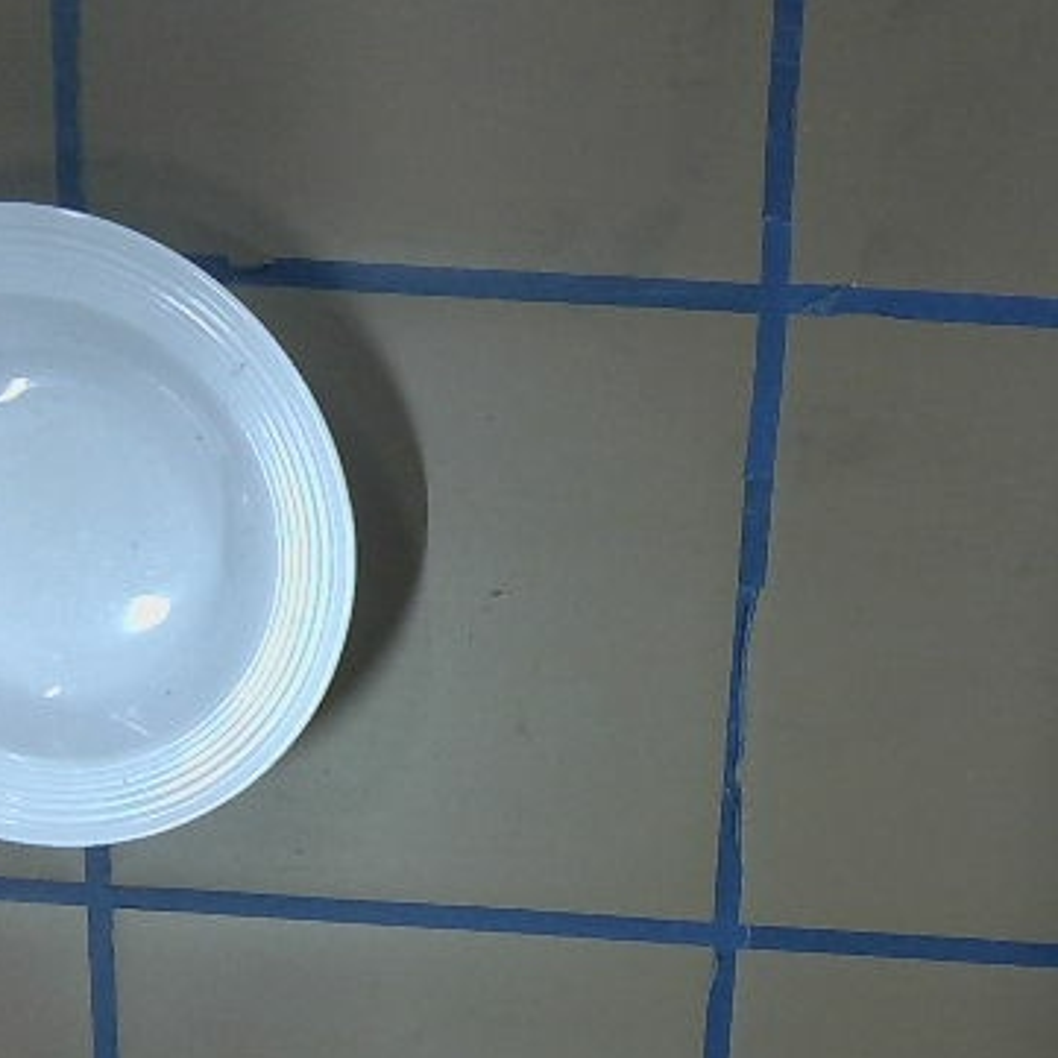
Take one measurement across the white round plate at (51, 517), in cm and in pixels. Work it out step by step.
Actual span: about 22.1 cm
Edge pixels: (51, 209), (51, 842)
Span in the image = 842 - 209 = 633 px
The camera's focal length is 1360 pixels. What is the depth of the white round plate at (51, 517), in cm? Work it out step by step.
Distance from the camera = focal length * actual span / span in the image = 1360 * 22.1 / 633 = 47.5 cm
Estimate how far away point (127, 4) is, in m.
0.460
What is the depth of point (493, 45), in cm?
45.9
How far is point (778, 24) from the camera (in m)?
0.455
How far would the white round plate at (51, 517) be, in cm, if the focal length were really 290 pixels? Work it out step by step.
Distance from the camera = focal length * actual span / span in the image = 290 * 22.1 / 633 = 10.1 cm
